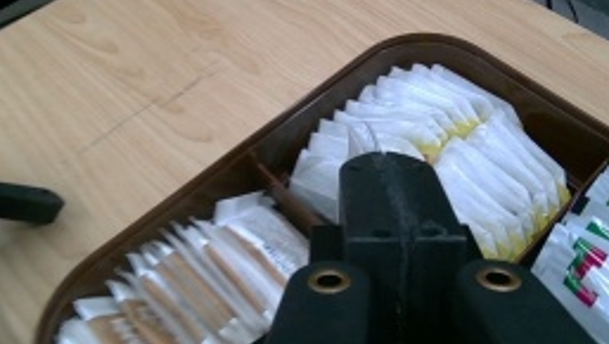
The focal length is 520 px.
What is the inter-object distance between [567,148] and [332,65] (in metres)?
0.17

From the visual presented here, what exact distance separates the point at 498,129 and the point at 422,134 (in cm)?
4.0

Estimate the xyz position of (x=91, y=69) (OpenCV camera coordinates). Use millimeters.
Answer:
(-153, -74, 380)

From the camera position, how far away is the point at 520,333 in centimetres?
5.9

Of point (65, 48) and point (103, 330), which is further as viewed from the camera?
point (65, 48)

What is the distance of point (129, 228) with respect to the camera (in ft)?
0.76

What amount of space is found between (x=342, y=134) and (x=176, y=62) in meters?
0.16

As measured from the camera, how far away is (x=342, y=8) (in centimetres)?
38.8

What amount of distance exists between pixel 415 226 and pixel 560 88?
29.2 centimetres

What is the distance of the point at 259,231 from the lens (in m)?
0.24

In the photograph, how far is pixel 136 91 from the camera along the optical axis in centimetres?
36.4

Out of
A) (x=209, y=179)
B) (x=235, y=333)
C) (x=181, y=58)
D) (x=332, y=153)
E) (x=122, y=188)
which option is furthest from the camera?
(x=181, y=58)

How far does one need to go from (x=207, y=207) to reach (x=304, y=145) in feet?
0.21

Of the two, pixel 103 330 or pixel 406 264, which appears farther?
pixel 103 330

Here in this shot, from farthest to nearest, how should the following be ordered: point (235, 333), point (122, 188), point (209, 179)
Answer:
1. point (122, 188)
2. point (209, 179)
3. point (235, 333)

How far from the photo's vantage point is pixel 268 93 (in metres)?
0.35

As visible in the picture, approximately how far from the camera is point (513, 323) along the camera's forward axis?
0.06 metres

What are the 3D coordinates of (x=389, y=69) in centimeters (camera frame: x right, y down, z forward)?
(4.9, -5.8, 29.1)

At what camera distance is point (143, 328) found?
0.727 ft

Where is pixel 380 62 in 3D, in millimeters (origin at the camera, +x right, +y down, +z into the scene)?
(43, -61, 284)

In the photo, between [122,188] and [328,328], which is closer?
[328,328]

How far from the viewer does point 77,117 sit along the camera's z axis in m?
0.36

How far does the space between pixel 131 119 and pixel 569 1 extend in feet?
4.23
